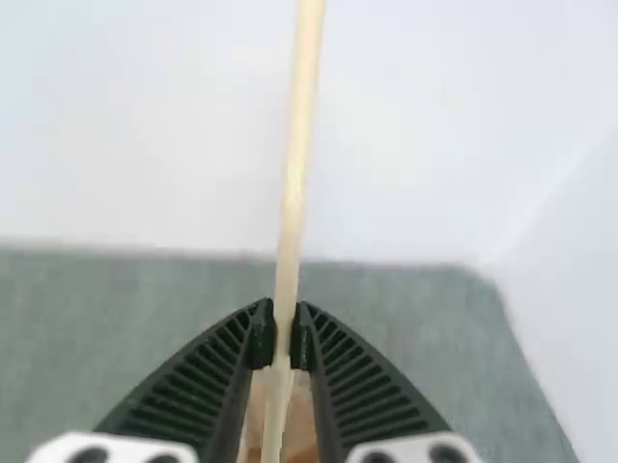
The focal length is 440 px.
Say how far the surface at (77, 225) is from the surface at (454, 140). Give it in cm. Reply in plain English.

Approximately 38.0 centimeters.

Which sits further from the lens, the surface at (208, 66) or the surface at (434, 328)? Reply in plain English.

The surface at (434, 328) is further.

Where along the depth axis is the surface at (247, 266), counting from the camera, in cm? Reply in plain English.

It's about 46.0 centimeters away.

How far is the surface at (186, 234) from where the picture was taken, in cm? Reply in plain English.

Looks like 46.3 centimeters.

What's the camera's distance to the surface at (373, 253), in cm? Reply in plain English.

I'd estimate 53.9 centimeters.

Let me know the depth of the surface at (454, 140). Give it in cm. Reply in plain English.

Estimated at 43.0 centimeters.

How far from the surface at (186, 234) is the surface at (434, 328), in cm? Reply in plain English.

Looks like 28.7 centimeters.

Judging from the image, how far is the surface at (247, 266) from the surface at (208, 66), in cm? Reply in plain English.

roughly 20.5 centimeters

